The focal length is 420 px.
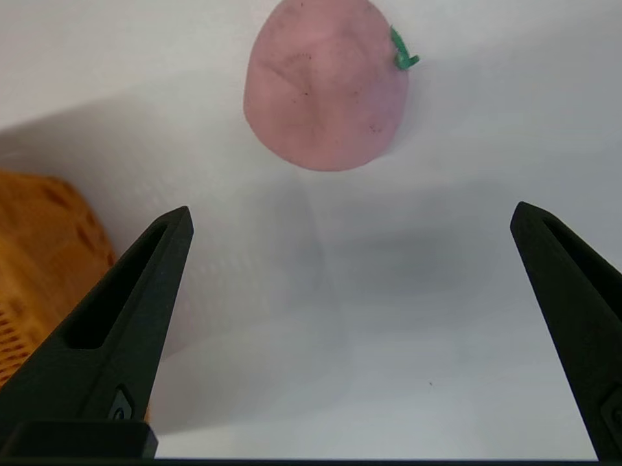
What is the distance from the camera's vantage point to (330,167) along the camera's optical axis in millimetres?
215

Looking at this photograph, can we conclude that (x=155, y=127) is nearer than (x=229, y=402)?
Yes

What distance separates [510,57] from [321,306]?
0.555 feet

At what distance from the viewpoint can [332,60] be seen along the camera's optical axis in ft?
0.608

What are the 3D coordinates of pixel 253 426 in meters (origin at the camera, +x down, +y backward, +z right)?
(0.135, -0.290, -0.040)

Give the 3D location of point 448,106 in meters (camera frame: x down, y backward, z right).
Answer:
(-0.065, -0.215, 0.071)

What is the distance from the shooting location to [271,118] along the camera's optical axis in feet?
0.679

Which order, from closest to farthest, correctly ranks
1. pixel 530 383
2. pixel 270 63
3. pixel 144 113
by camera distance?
1. pixel 270 63
2. pixel 144 113
3. pixel 530 383

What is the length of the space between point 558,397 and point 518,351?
0.146 feet

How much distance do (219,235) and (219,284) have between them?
0.032 metres

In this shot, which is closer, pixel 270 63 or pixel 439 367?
pixel 270 63

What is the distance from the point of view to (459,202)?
230 mm

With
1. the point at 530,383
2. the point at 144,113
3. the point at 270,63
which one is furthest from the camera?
the point at 530,383

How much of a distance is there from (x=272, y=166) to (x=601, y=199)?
17.9cm

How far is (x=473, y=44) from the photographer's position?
20.6 centimetres

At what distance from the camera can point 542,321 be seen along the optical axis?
0.815ft

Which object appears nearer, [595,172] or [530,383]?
[595,172]

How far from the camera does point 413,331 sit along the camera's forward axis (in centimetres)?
25.7

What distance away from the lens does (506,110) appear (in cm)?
21.4

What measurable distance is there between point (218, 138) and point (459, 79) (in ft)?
0.428

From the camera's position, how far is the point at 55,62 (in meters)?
0.225

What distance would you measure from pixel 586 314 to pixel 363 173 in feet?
0.502

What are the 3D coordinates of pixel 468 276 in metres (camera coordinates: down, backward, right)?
(0.025, -0.243, 0.092)
